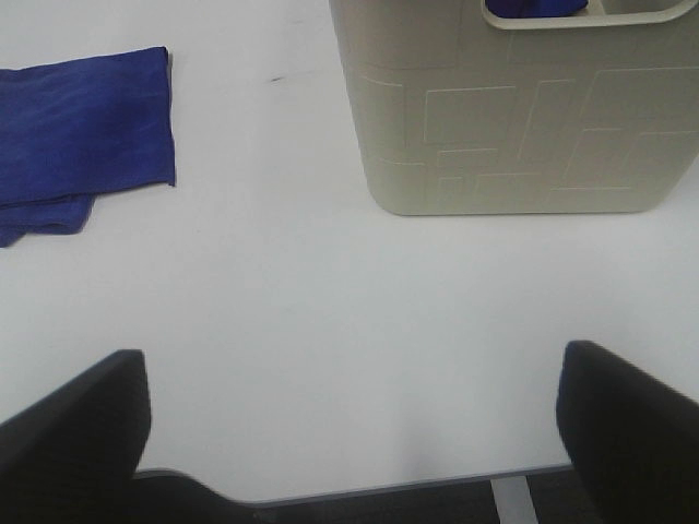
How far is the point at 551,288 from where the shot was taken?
0.353 meters

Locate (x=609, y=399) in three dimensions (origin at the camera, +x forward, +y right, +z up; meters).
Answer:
(0.101, 0.047, -0.028)

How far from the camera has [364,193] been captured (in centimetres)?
41.0

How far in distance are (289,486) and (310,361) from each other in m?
0.071

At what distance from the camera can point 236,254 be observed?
1.281 ft

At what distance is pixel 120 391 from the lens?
0.345 ft

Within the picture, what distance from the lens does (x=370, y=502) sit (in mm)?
298

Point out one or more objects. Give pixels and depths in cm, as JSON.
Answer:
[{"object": "towel", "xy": [82, 131], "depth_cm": 46.7}]

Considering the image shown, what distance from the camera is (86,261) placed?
40.1 centimetres

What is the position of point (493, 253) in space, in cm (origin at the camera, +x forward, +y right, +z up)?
(37.1, 9.7, -0.7)

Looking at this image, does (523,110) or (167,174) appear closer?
(523,110)

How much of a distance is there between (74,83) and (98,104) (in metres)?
0.040

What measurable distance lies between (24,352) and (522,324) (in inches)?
12.77

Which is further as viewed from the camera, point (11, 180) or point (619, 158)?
point (11, 180)

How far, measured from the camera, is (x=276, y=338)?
0.352 meters

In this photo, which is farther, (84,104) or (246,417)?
(84,104)

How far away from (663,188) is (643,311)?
7.9 centimetres

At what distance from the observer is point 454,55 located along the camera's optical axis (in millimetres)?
260
